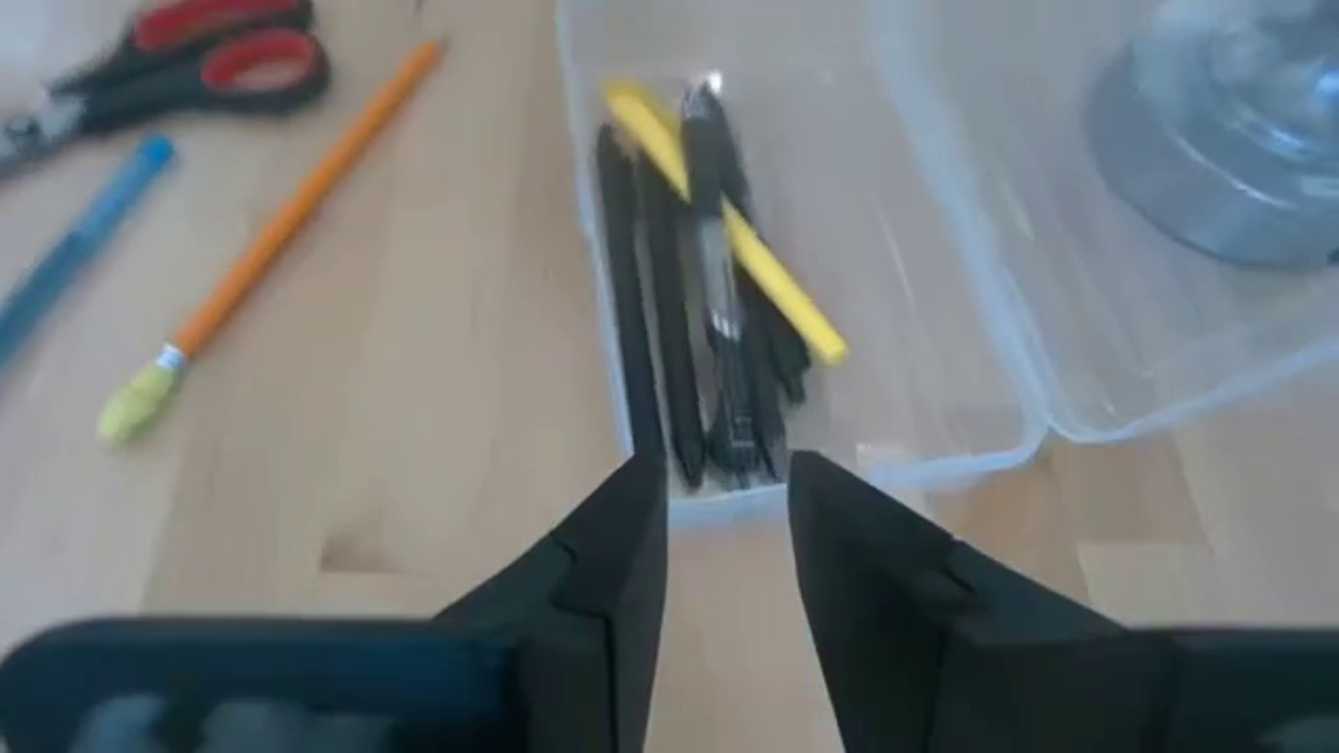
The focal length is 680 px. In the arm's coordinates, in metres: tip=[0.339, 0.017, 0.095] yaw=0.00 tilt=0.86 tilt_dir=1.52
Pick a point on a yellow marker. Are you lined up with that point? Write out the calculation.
Yellow marker: at (649, 122)
Going straight down, the gripper lands at: (684, 608)
Gap right in the image ≈ -0.014 m
Gap up in the image ≈ 0.170 m
Image right, in the arm's axes = (cos(yaw), sin(yaw)) = (cos(0.00), sin(0.00)) = (1.000, 0.000)
Image up, in the arm's axes = (-sin(yaw), cos(yaw)) = (0.000, 1.000)
Move = gap right × image right + gap up × image up = -0.014 × (1.000, 0.000) + 0.170 × (0.000, 1.000) = (-0.014, 0.170) m
Goal = tip + move = (0.339, 0.017) + (-0.014, 0.170) = (0.325, 0.187) m
Length of the move = √((-0.014)² + 0.170²) = 0.171 m
Lined up (within 0.02 m)? 0.171 ≥ 0.02, so no
